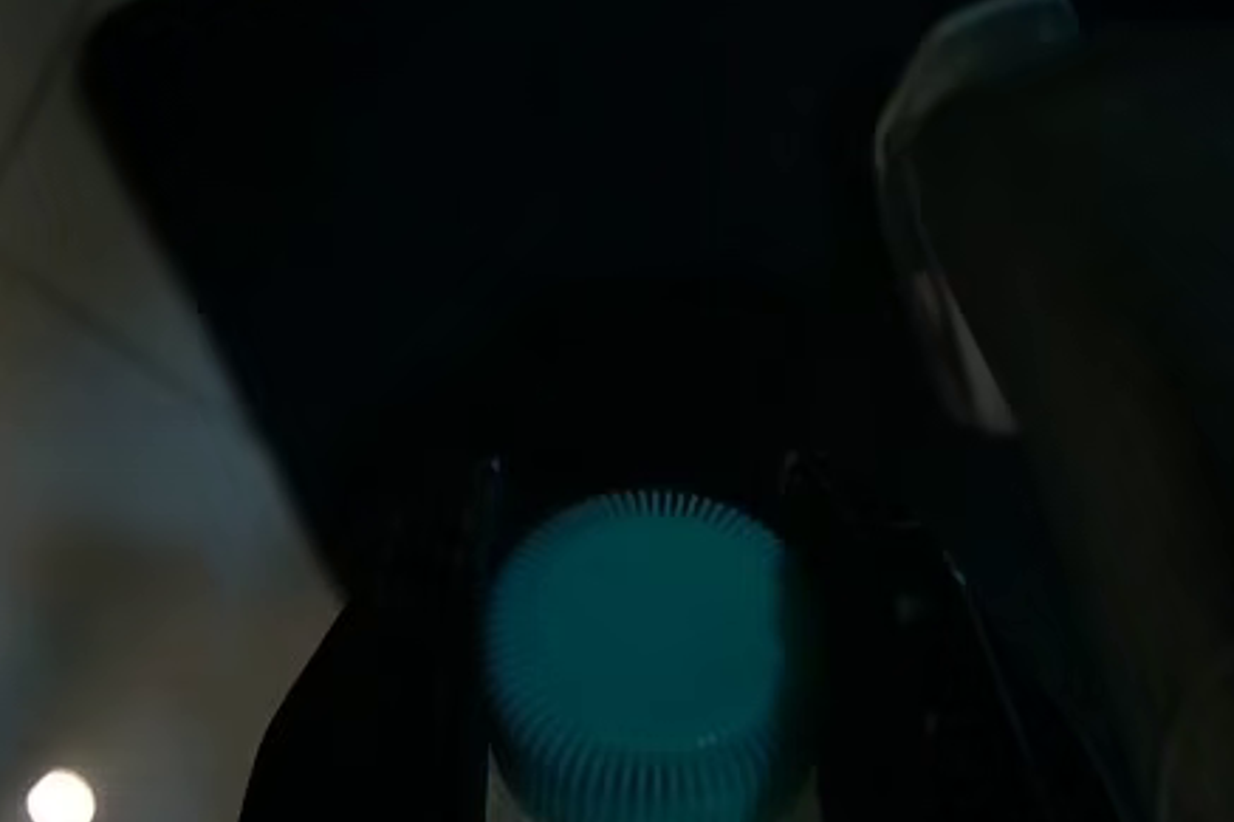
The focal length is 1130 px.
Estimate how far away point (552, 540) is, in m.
0.096
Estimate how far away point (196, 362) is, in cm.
61.9
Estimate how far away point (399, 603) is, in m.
0.087
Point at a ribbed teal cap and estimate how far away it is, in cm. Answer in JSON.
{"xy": [645, 620], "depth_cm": 9.1}
